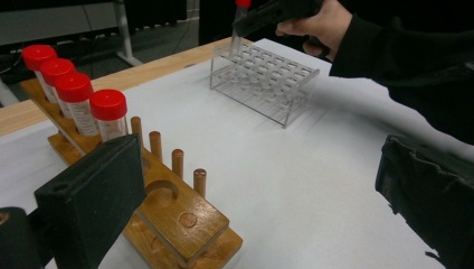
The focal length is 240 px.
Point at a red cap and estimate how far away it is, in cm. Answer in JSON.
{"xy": [107, 100], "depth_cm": 15.2}
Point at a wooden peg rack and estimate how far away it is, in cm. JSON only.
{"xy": [178, 232], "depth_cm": 13.9}
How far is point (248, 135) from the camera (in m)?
0.348
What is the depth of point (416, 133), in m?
0.399
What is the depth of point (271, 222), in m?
0.247
